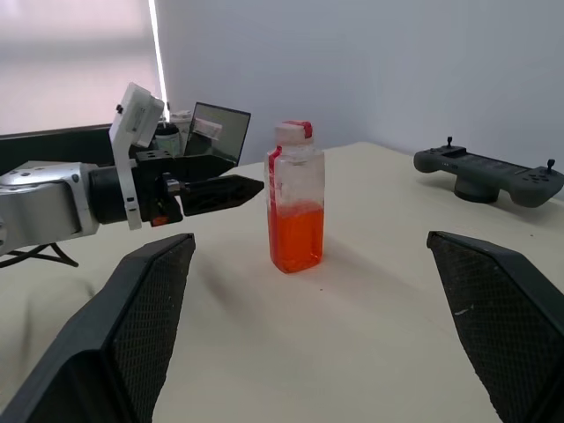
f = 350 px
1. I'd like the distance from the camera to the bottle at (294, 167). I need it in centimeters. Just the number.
34.9
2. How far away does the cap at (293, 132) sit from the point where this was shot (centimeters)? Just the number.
34.8
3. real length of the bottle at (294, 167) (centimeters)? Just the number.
16.2
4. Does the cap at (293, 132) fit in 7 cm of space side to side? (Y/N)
Y
